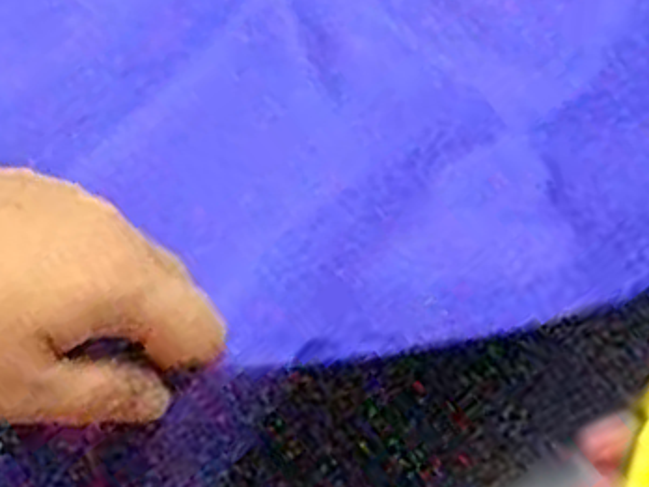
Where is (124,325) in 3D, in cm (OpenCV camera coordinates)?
(-5.5, 2.2, 34.0)

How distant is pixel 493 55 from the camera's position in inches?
23.51

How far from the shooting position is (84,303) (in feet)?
1.074

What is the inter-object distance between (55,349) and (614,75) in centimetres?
35.1

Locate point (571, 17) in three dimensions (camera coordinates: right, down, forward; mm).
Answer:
(124, -114, 617)

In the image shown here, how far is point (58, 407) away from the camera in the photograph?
33.8 cm

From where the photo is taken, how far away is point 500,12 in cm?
61.7

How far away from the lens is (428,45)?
60.2 centimetres

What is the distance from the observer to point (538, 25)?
61.1cm

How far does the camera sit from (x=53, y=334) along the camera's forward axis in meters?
0.326

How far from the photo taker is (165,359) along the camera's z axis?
1.165 feet

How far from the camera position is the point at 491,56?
59.7 cm

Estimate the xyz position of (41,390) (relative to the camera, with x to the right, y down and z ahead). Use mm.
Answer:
(-76, 39, 333)
